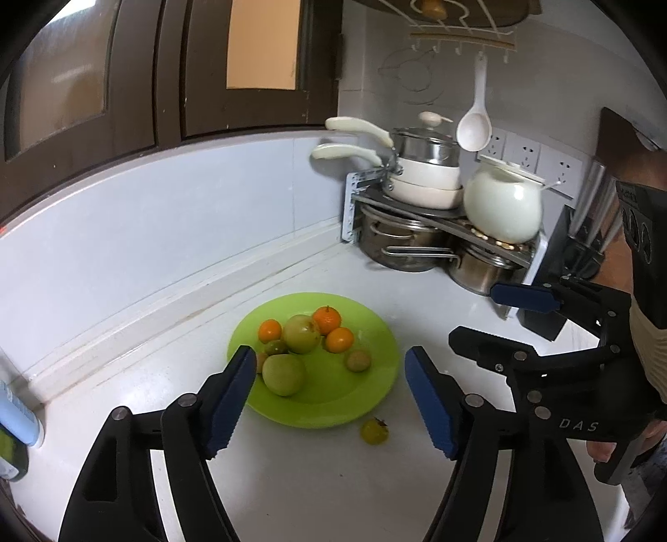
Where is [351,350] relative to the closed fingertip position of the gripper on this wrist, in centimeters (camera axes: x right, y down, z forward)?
(2.8, 5.6, 20.5)

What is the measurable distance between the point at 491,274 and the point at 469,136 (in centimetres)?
27.0

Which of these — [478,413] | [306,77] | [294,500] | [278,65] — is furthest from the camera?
[306,77]

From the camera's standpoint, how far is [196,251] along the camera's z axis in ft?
1.147

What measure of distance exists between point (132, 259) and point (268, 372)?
0.241 metres

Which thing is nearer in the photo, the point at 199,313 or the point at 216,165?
the point at 216,165

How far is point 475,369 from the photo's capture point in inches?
12.30

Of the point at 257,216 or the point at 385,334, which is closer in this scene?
the point at 385,334

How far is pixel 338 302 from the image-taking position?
394 mm

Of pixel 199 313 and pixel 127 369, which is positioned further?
pixel 199 313

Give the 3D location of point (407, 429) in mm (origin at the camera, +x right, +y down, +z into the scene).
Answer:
(86, 166, 245)

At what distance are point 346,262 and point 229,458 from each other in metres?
0.415

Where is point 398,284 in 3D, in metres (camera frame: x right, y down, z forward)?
(0.128, 0.003, 0.473)

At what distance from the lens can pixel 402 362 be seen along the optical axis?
32.5 cm

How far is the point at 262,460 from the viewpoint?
210 mm

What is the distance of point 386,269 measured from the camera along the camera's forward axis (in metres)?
0.514

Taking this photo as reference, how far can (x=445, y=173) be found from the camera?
0.407 m

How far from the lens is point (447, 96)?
0.398 meters

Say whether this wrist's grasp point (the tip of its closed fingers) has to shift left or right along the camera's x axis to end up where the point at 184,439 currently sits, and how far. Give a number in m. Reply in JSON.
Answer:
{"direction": "left", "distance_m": 0.043}

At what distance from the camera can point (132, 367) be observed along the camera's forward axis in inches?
10.78

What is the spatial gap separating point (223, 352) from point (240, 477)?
17.6 cm

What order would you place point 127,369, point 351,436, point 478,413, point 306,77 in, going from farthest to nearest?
point 306,77, point 127,369, point 351,436, point 478,413

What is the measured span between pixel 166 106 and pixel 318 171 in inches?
12.17

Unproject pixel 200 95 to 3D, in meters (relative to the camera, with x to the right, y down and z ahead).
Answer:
(-0.204, -0.293, 0.281)

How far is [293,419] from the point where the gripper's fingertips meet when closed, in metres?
0.157

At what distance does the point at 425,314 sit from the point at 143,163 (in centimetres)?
47.8

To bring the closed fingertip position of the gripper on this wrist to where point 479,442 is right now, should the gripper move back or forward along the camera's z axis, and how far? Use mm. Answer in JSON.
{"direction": "back", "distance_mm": 76}
